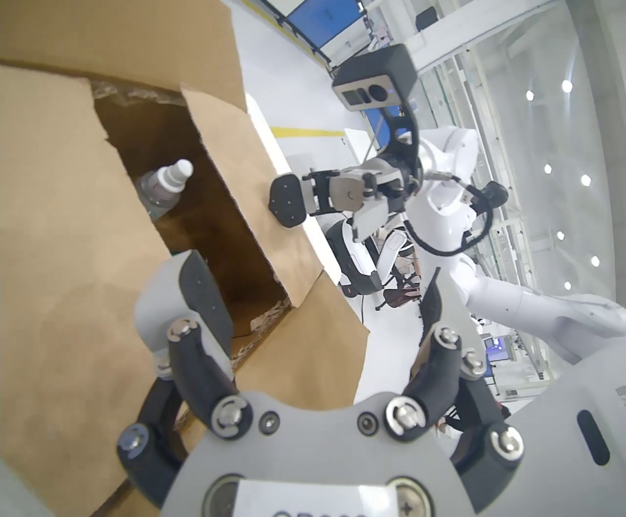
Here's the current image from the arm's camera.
<question>Range to the surface at (567, 340) in meters? No need to be exact. Tell me briefly.</question>
<answer>0.4 m from the camera.</answer>
<question>Estimate, in the real 3D scene, the distance from the surface at (435, 13) to the surface at (537, 405). (Unit: meters) No need to be exact. Answer in a sentence.</question>
<answer>I get 6.8 m.</answer>
<question>Taking depth into account, what's the distance between the surface at (416, 19) and the surface at (434, 119) in meters? No need to be exact. Tell me briefly.</question>
<answer>About 2.2 m apart.</answer>
<question>Looking at this photo, what's the depth of the surface at (435, 18) in meters? No need to be exact. Tell me briefly.</question>
<answer>Roughly 4.3 m.</answer>
<question>How long would a straight line from the surface at (435, 18) to the surface at (283, 112) be in meters? No need to be exact. Tell me briefly.</question>
<answer>Estimated: 4.7 m.</answer>
<question>Give me the depth of the surface at (416, 19). (Unit: meters) No need to be exact. Answer in a sentence.</question>
<answer>It's roughly 4.5 m from the lens.</answer>
